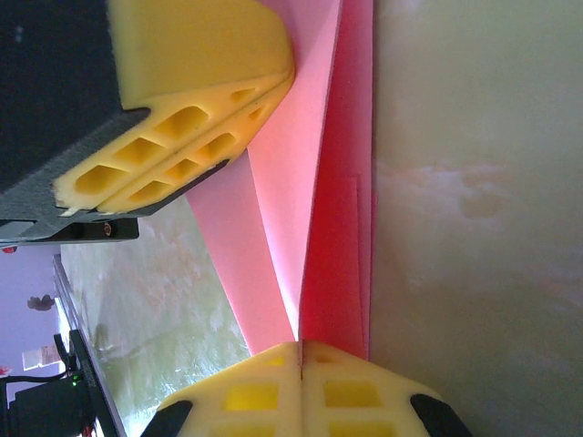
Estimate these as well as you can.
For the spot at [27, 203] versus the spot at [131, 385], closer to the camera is the spot at [27, 203].
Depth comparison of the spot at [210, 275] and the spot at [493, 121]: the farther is the spot at [210, 275].
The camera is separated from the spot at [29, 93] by 6cm.
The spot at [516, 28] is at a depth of 6cm.
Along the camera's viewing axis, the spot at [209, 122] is 8cm out.
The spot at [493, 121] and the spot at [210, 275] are 12cm apart.
